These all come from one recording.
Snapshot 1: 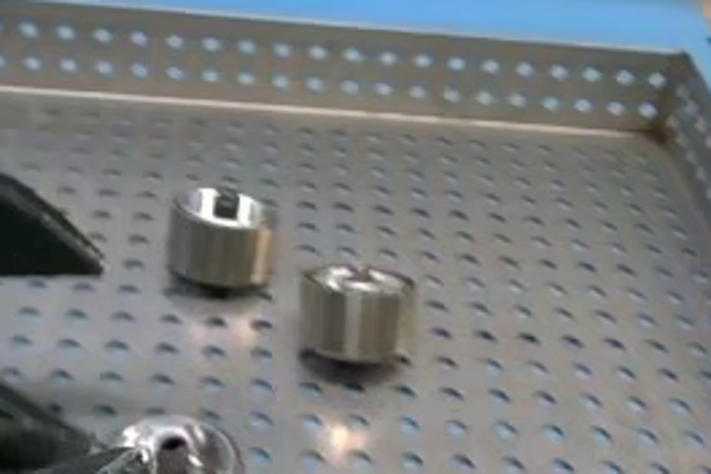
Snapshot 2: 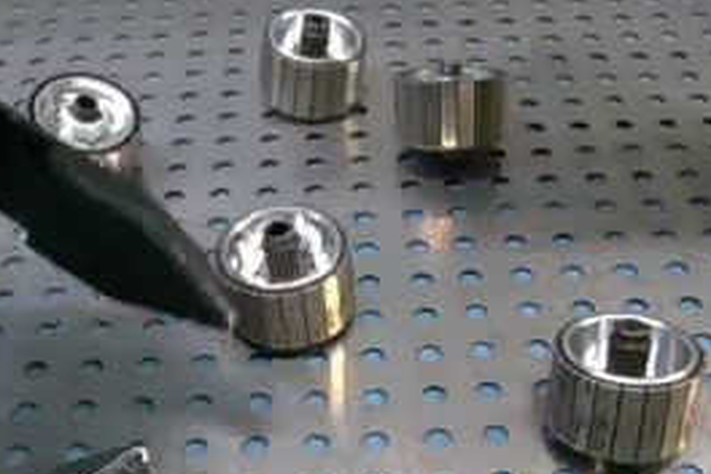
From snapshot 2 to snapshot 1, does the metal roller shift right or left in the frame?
left
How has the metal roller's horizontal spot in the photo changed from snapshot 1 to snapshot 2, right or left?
right
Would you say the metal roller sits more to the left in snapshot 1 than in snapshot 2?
yes
